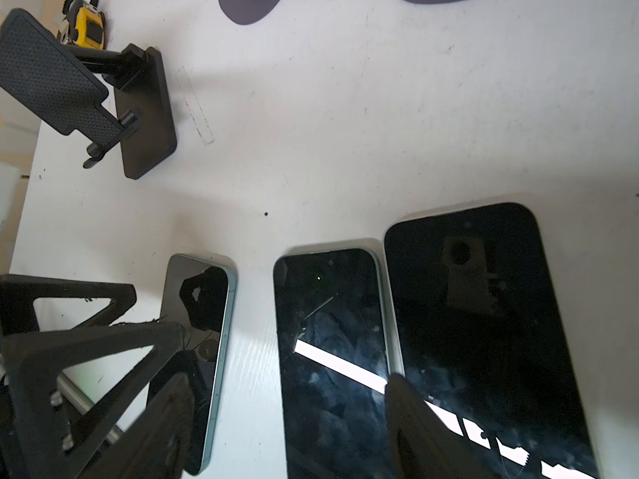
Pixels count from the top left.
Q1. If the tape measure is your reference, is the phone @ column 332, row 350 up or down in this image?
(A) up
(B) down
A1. (B)

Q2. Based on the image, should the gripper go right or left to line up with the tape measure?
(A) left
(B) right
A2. (A)

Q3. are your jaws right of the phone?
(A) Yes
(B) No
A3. (B)

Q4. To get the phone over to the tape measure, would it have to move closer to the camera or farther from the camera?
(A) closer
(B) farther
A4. (B)

